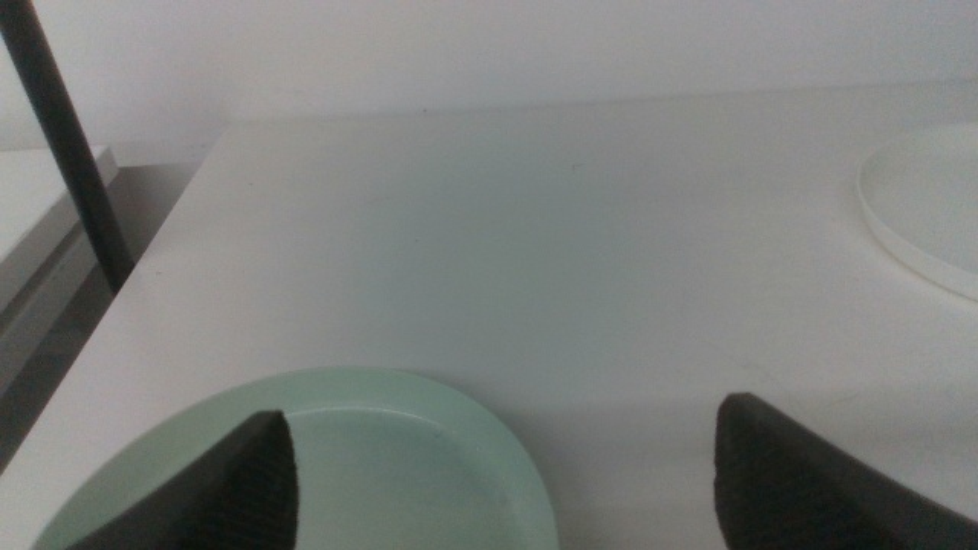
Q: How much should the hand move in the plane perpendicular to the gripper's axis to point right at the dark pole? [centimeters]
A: left: 24.3 cm, then up: 5.9 cm
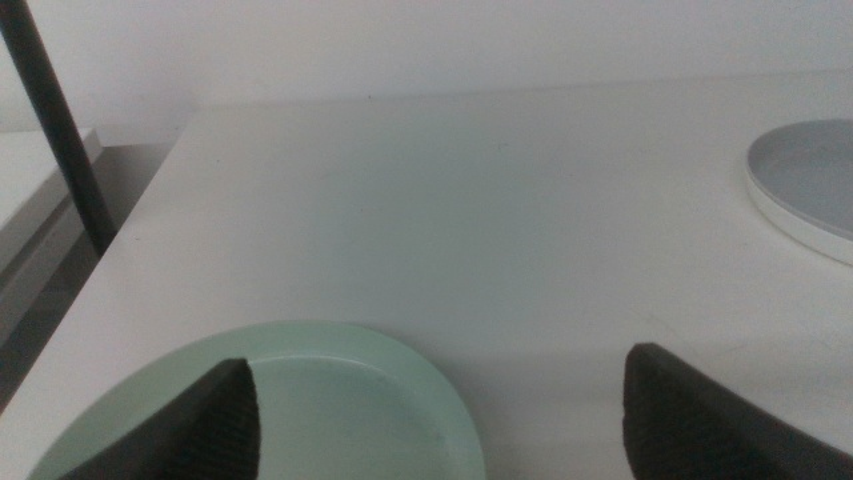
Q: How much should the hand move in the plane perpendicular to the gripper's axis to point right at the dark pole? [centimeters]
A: left: 24.4 cm, then up: 5.6 cm
